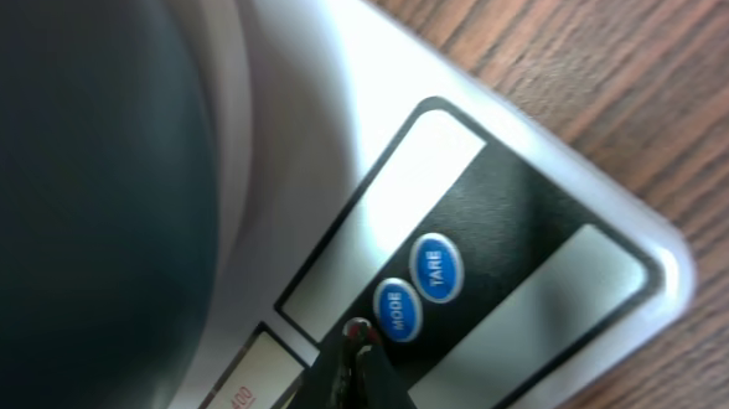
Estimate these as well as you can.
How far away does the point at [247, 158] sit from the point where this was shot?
around 4.0 in
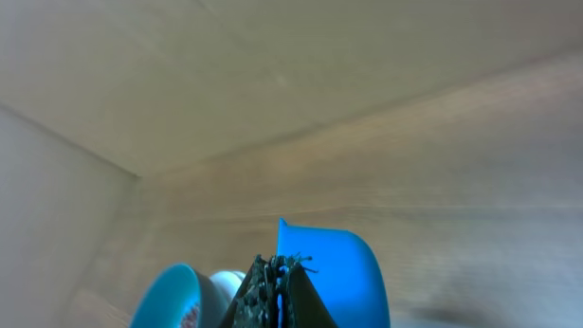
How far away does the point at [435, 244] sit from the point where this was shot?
around 12.0 in
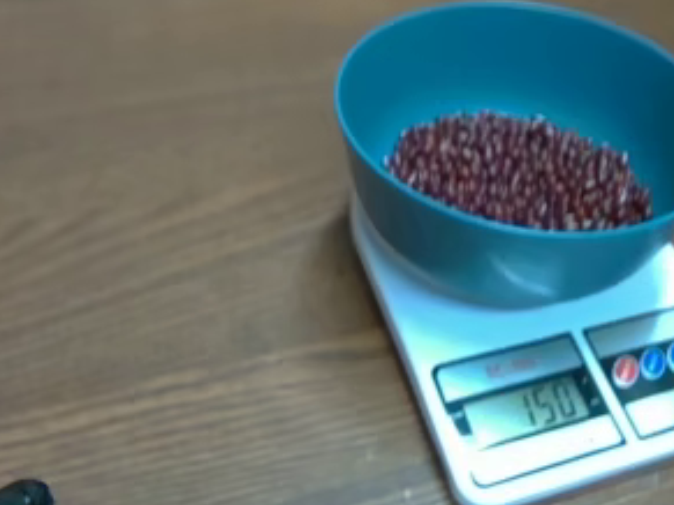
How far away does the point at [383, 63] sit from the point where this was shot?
around 14.0 in
